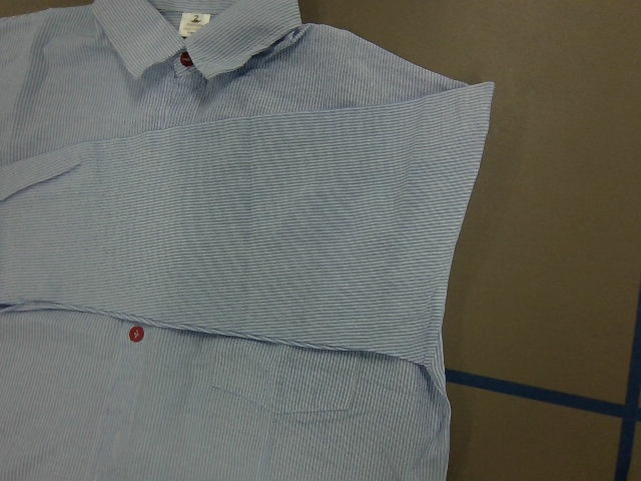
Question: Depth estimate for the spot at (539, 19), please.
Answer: 39.1 cm.

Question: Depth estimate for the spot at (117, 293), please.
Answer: 37.9 cm.

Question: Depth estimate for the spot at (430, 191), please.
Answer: 36.2 cm.

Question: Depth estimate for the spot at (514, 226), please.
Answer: 37.1 cm.

